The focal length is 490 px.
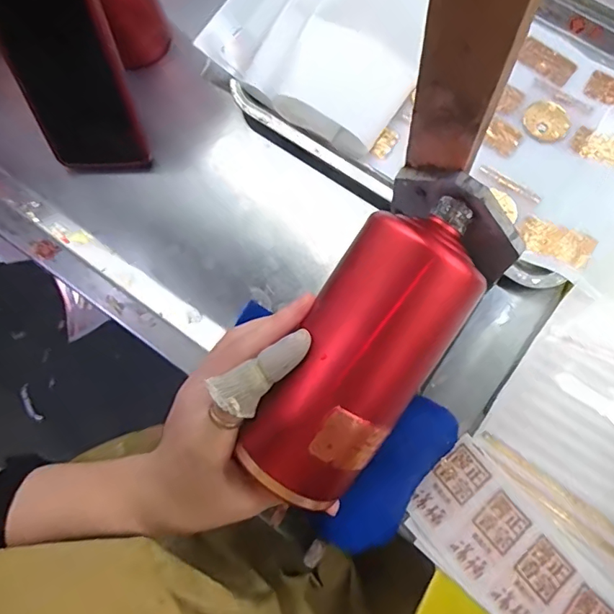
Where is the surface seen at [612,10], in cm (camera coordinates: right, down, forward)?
(27.7, -26.8, 38.3)

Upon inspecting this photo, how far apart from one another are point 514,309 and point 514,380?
58 mm

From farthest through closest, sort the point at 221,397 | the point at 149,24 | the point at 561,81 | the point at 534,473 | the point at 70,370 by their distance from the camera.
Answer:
the point at 70,370
the point at 149,24
the point at 561,81
the point at 534,473
the point at 221,397

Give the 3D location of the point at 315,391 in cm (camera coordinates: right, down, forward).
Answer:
(0.7, 4.8, 28.9)

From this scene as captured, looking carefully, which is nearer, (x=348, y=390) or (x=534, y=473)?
(x=348, y=390)

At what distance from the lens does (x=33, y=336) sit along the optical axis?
1231 millimetres

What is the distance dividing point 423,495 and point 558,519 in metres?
0.099

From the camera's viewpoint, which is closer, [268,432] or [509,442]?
[268,432]

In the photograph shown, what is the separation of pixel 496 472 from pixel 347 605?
0.169 m

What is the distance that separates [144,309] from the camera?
0.416 metres

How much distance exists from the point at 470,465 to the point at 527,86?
0.332 meters

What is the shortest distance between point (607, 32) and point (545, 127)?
0.111 meters

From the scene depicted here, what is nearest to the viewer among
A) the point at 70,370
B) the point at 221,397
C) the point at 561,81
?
the point at 221,397

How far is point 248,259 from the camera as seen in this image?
0.420m

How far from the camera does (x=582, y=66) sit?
400 millimetres

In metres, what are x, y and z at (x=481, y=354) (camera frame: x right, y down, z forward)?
(0.143, 0.038, 0.383)

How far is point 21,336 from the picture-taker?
1.202m

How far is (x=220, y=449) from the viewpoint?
0.989 feet

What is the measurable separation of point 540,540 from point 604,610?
0.191ft

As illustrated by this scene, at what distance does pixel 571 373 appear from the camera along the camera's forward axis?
0.360 metres

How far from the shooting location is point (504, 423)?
1.190 feet

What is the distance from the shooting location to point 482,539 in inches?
13.73

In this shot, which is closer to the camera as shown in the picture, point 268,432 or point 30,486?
point 268,432
